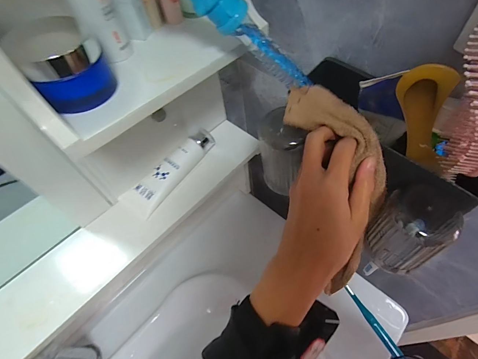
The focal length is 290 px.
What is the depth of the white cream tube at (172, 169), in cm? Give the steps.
Edges: (130, 210), (208, 132)
Actual size ~ 17.4 cm
Size in the image = sqrt((208 - 130)**2 + (210 - 132)**2) = 110 px
Distance = focal length * actual size / size in the image = 290 * 17.4 / 110 = 45.9 cm
